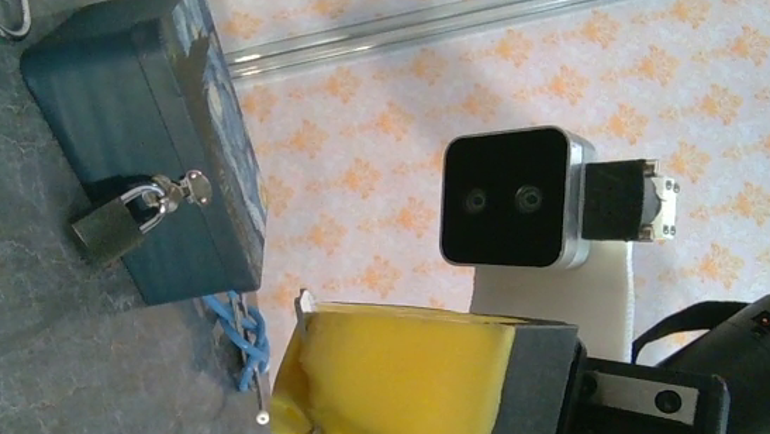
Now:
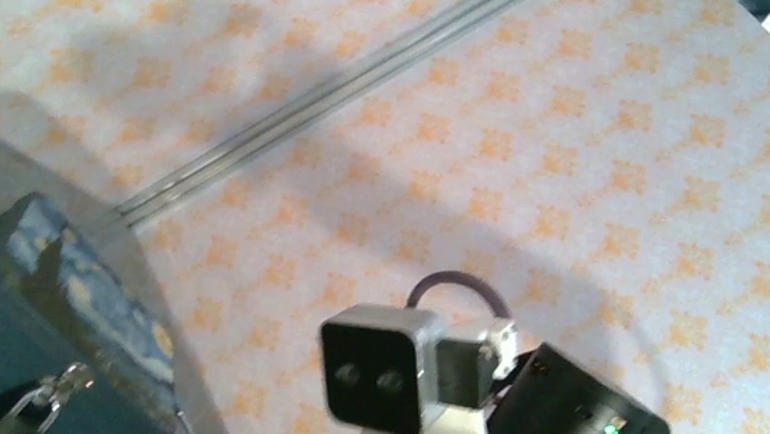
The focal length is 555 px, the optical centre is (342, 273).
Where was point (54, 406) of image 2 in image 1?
[161, 209]
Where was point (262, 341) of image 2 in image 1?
[321, 241]
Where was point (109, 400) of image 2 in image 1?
[213, 227]
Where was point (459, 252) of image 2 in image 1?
hidden
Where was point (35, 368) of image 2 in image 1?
[155, 162]
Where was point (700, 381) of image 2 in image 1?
hidden
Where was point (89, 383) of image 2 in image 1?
[203, 200]
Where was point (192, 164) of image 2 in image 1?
[308, 37]
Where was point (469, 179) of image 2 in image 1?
hidden
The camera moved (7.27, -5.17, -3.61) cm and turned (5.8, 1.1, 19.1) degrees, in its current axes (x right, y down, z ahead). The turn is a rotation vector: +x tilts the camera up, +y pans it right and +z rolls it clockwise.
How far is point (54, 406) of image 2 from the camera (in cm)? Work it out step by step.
In image 1: (161, 209)
Lens distortion: small
Corrected for the turn = (161, 209) rotated by (-5.8, -1.1, -19.1) degrees = (148, 329)
Parallax in x = 148 - 54 = 94 px
Pixels from centre = 148 - 342 = -194 px
Depth = (focal length * move right - pixels from centre * move ahead) / parallax = (555 * 7.27 - (-194) * (-3.61)) / 94 = (4034.85 - 700.34) / 94 = 3334.51 / 94 = 35.5 cm
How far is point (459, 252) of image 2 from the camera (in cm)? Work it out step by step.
In image 1: hidden, so can't triangulate
Depth by eye: about 78.3 cm
